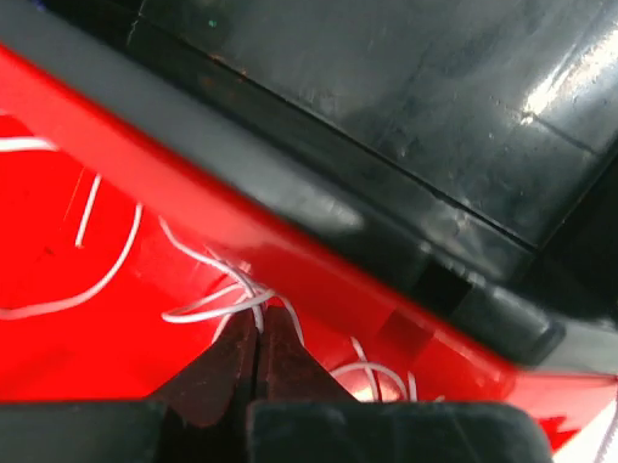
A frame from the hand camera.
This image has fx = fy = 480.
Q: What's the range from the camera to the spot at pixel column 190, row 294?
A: 166 millimetres from the camera.
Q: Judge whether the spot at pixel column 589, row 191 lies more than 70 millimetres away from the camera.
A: yes
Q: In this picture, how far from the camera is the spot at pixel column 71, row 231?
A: 170 millimetres, roughly.
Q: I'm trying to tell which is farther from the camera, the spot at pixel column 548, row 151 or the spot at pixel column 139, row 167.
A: The spot at pixel column 548, row 151.
